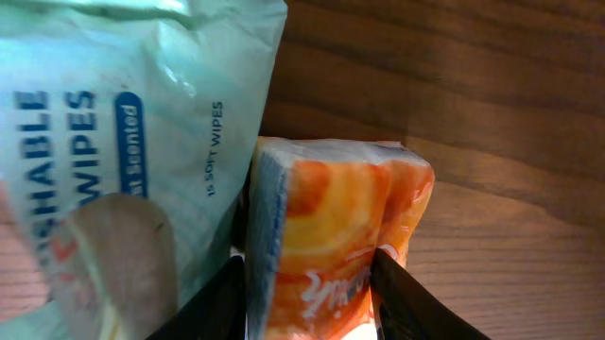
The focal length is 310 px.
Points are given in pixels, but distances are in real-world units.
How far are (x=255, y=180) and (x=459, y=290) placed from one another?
10.9 centimetres

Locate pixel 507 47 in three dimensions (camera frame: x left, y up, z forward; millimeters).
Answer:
(-73, 42, 106)

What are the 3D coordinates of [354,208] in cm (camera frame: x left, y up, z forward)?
(-1.3, -0.9, 7.3)

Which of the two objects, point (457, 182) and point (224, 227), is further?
point (457, 182)

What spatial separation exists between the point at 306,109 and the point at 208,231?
0.160ft

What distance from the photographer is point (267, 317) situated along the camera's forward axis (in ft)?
0.246

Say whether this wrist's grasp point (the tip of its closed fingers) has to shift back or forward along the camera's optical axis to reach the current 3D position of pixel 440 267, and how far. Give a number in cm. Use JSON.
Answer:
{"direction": "forward", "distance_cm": 3.2}

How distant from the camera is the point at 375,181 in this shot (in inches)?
2.92

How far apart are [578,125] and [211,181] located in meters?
0.143

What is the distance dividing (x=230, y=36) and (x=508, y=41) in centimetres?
9.8

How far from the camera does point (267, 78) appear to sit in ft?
0.244

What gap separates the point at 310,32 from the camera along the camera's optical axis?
9.2cm

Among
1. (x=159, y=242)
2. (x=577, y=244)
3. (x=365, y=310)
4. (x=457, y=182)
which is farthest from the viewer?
(x=577, y=244)

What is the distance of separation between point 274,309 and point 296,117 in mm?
56

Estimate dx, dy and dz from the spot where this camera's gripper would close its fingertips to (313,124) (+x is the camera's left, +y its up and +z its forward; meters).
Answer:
(-0.005, 0.049, 0.005)

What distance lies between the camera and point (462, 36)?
4.01 inches

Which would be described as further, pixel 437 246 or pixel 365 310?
pixel 437 246

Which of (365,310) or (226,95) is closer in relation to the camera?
(226,95)

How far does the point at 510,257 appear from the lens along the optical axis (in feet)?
0.437

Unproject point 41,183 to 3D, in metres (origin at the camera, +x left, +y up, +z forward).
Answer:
(0.039, -0.002, 0.046)

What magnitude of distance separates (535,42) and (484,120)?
0.105 feet

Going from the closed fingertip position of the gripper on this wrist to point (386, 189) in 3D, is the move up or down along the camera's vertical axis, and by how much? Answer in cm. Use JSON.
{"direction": "up", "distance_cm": 3.0}

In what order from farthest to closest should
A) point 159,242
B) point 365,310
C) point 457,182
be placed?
point 457,182 > point 365,310 > point 159,242

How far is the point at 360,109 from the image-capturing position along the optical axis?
3.99 inches

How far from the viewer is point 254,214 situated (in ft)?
0.262

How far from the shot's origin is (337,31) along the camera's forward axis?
9.3cm

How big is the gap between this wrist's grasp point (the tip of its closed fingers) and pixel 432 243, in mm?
60
